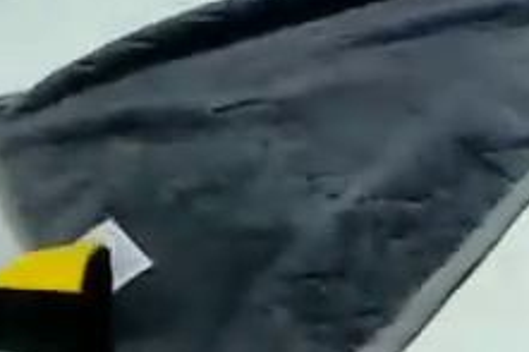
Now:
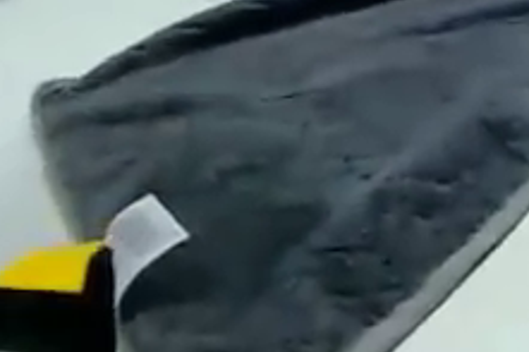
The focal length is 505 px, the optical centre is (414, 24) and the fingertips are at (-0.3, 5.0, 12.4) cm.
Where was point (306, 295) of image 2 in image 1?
[279, 324]
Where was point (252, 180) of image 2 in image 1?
[214, 202]
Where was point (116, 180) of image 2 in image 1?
[71, 204]
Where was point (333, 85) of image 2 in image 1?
[294, 98]
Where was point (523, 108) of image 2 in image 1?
[495, 120]
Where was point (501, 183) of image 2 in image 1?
[478, 198]
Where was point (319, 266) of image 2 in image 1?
[291, 294]
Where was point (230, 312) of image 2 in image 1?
[199, 344]
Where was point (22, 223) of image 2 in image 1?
out of view
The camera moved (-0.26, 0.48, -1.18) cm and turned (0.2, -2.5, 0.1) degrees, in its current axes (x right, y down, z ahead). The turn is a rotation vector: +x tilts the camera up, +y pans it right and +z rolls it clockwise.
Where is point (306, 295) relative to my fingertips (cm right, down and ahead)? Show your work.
In image 1: (279, 324)
Lens distortion: too large to triangulate
Estimated depth ≈ 15.0 cm
Right of the camera ≈ -3.6 cm
Down from the camera ≈ 9.1 cm
From the fingertips = (right, down, depth) - fingertips = (-3.6, 9.1, 15.0) - (-0.3, 5.0, 12.4) = (-3.3, 4.1, 2.6) cm
Would closing now pinch that exact spot? no
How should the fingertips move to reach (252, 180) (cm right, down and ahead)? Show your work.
In image 1: (214, 202)
Lens distortion: too large to triangulate
Estimated depth ≈ 20.4 cm
Right of the camera ≈ -7.0 cm
Down from the camera ≈ 6.8 cm
From the fingertips = (right, down, depth) - fingertips = (-7.0, 6.8, 20.4) - (-0.3, 5.0, 12.4) = (-6.7, 1.8, 8.0) cm
Would closing now pinch that exact spot? no
